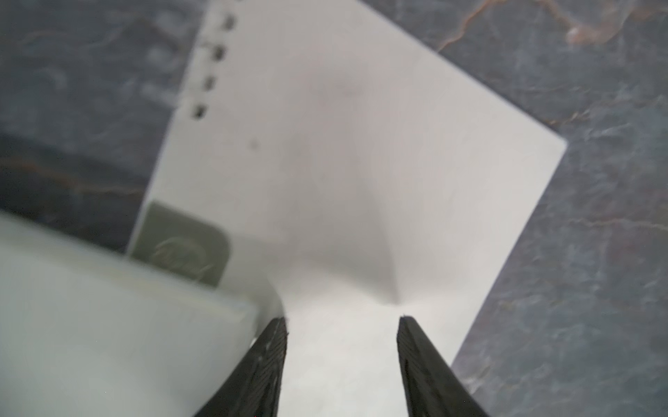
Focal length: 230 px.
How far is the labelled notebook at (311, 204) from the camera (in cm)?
10.2
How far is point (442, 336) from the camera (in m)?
0.120
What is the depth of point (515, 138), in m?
0.107
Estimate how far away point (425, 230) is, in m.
0.108
